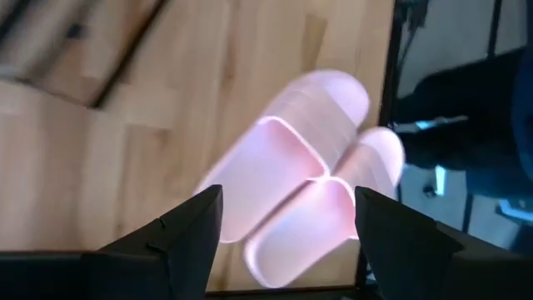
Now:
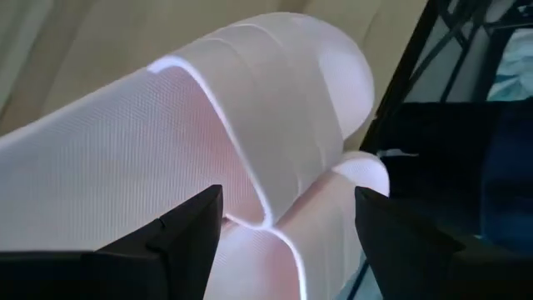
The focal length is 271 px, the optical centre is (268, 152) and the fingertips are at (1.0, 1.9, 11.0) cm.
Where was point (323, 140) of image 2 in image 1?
[346, 128]
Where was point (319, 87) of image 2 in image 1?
[335, 104]
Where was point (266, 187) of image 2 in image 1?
[325, 157]
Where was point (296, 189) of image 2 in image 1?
[336, 155]
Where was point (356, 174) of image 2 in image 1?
[374, 140]
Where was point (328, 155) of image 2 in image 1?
[349, 136]
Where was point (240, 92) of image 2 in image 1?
[302, 122]
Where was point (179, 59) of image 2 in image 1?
[271, 116]
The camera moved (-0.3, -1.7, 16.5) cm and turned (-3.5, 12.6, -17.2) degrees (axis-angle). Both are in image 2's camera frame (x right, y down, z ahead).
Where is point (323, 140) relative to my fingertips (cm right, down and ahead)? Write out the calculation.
Same point in image 1: (346, 128)
Lens distortion: small
With the camera's turn undone = (346, 128) rotated by (3.5, -12.6, 17.2) degrees = (291, 127)
Shift in x = 291 - 323 = -32 px
Pixels from centre = 291 - 268 = 23 px
Depth = (focal length * move right - pixels from centre * move ahead) / shift = (271 * (-0.3) - 23 * 16.5) / (-32) = (-81.3 - 379.5) / (-32) = -460.8 / (-32) = 14.4 cm
Right of the camera = (x - centre x) * depth / focal length = (323 - 268) * 14.4 / 271 = 2.9 cm
Down from the camera = (y - centre y) * depth / focal length = (140 - 152) * 14.4 / 271 = -0.6 cm
Offset = (right, down, depth) - fingertips = (2.9, -0.6, 14.4) - (1.0, 1.9, 11.0) = (1.9, -2.5, 3.4) cm
If I closed now, would that point be between the fingertips? no
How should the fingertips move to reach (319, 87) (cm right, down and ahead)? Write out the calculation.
Same point in image 1: (335, 104)
Lens distortion: small
With the camera's turn undone = (335, 104) rotated by (3.5, -12.6, 17.2) degrees = (289, 102)
Shift in x = 289 - 319 = -30 px
Pixels from centre = 289 - 268 = 21 px
Depth = (focal length * move right - pixels from centre * move ahead) / shift = (271 * (-0.3) - 21 * 16.5) / (-30) = (-81.3 - 346.5) / (-30) = -427.8 / (-30) = 14.3 cm
Right of the camera = (x - centre x) * depth / focal length = (319 - 268) * 14.3 / 271 = 2.7 cm
Down from the camera = (y - centre y) * depth / focal length = (87 - 152) * 14.3 / 271 = -3.4 cm
Offset = (right, down, depth) - fingertips = (2.7, -3.4, 14.3) - (1.0, 1.9, 11.0) = (1.7, -5.3, 3.3) cm
If I closed now, would that point be between the fingertips? no
